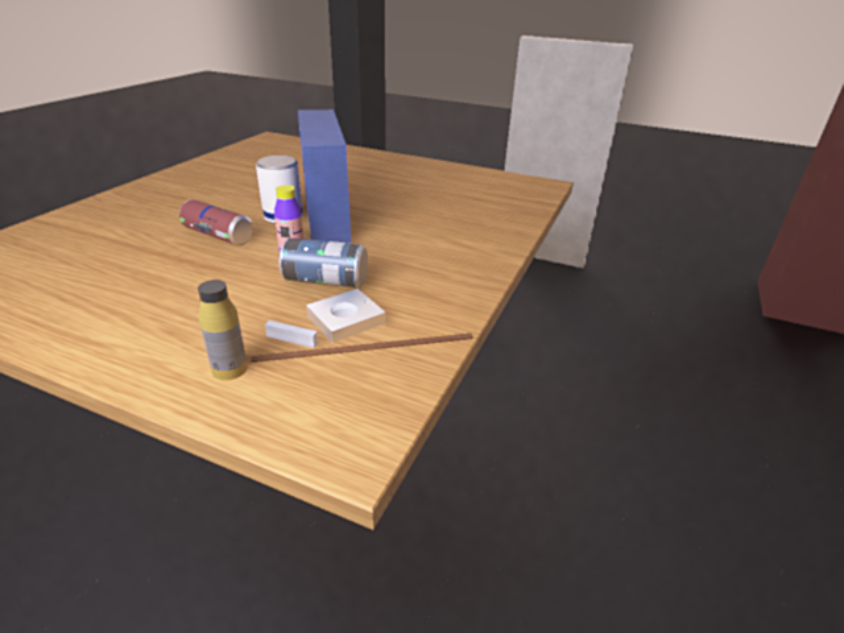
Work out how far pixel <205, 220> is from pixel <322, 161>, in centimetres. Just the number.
23.6
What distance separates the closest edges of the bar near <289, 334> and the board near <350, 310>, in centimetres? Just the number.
1.6
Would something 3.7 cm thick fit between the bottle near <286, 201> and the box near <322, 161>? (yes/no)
No.
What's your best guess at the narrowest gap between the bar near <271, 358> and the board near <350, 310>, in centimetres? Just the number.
1.3
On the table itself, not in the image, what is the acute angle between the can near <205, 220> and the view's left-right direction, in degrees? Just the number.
32
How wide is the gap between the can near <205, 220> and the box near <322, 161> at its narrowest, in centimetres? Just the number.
9.7
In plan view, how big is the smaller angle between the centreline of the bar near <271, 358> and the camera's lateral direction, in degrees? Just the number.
12
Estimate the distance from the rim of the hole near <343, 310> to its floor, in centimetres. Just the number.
0.9
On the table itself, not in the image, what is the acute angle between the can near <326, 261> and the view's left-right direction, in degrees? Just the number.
9
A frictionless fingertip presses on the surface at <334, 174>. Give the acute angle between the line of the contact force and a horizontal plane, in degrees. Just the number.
0
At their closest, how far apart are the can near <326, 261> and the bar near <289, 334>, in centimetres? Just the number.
11.3
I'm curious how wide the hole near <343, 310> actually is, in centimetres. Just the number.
3.8
